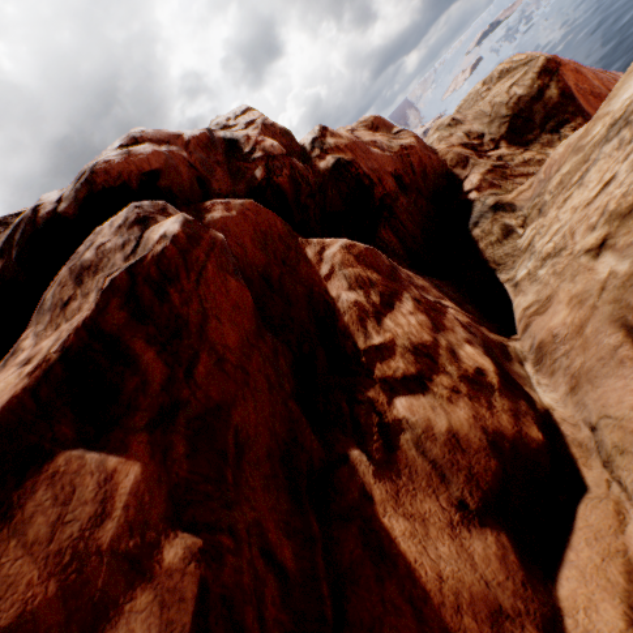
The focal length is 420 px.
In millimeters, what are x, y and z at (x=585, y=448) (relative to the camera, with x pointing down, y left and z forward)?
(2204, -4566, 7266)

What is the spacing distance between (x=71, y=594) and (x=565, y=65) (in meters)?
24.4

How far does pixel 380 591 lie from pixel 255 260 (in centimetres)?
676

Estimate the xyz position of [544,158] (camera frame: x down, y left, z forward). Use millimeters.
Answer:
(-6765, -9731, 17155)

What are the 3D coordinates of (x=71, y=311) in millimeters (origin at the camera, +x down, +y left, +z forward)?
(-110, 3930, 6752)

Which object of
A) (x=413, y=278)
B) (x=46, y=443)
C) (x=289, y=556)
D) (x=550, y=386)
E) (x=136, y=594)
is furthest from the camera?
(x=413, y=278)

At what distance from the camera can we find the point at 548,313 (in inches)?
378

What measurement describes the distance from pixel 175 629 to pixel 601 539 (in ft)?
18.0

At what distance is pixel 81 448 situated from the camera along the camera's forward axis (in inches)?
189

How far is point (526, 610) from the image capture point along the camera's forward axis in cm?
538

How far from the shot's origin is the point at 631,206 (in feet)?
26.5

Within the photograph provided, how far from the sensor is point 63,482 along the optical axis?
175 inches

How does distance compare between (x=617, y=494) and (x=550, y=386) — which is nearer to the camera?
(x=617, y=494)

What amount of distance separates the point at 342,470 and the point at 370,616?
5.99ft

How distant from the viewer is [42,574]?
3.82 metres

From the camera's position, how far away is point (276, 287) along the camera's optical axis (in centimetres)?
991

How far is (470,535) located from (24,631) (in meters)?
5.07

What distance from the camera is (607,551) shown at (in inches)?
227

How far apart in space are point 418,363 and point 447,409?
1079mm

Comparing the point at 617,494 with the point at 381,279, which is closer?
the point at 617,494

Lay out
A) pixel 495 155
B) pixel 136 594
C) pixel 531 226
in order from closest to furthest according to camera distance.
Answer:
pixel 136 594 → pixel 531 226 → pixel 495 155

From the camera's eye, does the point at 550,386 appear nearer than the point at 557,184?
Yes

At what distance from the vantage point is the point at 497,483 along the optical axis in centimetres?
652
